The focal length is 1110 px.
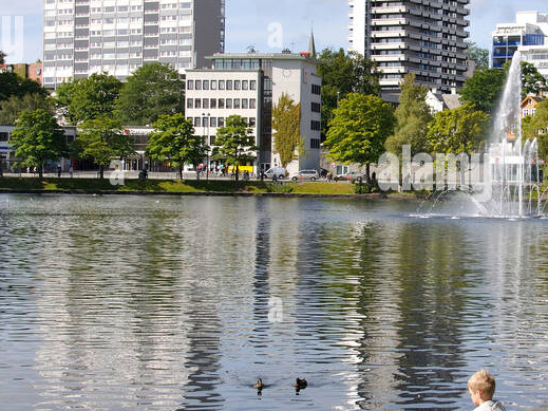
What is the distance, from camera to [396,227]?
58605 millimetres

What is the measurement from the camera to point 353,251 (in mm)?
41297

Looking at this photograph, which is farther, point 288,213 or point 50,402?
point 288,213

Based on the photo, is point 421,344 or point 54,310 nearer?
point 421,344

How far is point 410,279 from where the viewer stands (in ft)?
101

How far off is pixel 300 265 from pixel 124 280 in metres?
7.12

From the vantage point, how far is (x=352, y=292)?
27696 millimetres

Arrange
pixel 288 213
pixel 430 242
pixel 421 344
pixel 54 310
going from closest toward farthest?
pixel 421 344 < pixel 54 310 < pixel 430 242 < pixel 288 213

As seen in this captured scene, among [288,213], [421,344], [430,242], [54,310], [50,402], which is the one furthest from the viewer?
[288,213]

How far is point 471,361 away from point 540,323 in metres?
4.85

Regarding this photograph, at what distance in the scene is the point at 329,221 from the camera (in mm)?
65451

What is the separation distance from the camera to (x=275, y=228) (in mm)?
56881

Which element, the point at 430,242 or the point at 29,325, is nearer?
the point at 29,325

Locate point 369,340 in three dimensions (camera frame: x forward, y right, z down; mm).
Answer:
(19832, 1697, 2422)

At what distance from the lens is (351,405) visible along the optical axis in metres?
14.6

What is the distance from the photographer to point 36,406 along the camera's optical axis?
49.0 feet

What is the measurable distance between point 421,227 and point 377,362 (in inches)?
1669

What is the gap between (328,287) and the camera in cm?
2877

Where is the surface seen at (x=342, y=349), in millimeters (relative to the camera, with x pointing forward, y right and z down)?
(19008, 1174, 2459)

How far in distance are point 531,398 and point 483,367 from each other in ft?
8.53

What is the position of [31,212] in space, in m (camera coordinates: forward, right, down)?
(68.31, -14.13, 0.46)

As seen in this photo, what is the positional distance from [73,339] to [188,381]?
176 inches

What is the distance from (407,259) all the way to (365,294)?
1088cm
